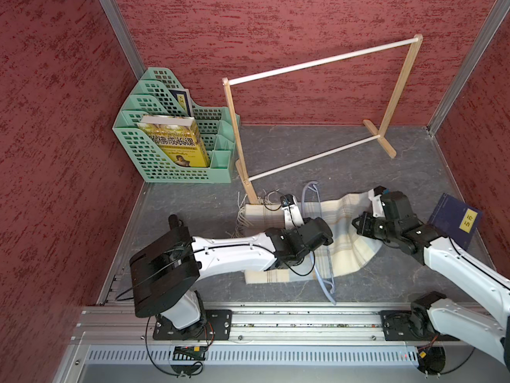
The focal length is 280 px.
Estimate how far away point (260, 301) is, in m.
0.798
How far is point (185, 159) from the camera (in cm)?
98.5
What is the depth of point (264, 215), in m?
0.939
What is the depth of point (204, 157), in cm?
99.1
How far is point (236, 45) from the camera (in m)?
0.973
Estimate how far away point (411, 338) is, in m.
0.734
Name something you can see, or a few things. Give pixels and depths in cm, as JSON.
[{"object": "green plastic file organizer", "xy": [169, 138], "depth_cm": 90.1}, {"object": "dark book in organizer", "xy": [183, 95], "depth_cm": 110.3}, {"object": "wooden clothes rack", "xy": [380, 132], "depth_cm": 116.2}]
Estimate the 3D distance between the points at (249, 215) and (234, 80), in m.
0.455
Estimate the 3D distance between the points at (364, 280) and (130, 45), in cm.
107.1
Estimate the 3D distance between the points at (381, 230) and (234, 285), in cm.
45.1
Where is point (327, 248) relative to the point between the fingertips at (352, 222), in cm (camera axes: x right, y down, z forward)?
-7.4, 8.4, 1.3
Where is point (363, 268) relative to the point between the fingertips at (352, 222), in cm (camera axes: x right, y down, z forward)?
2.7, 13.0, -2.9
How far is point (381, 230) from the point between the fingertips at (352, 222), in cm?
14.3
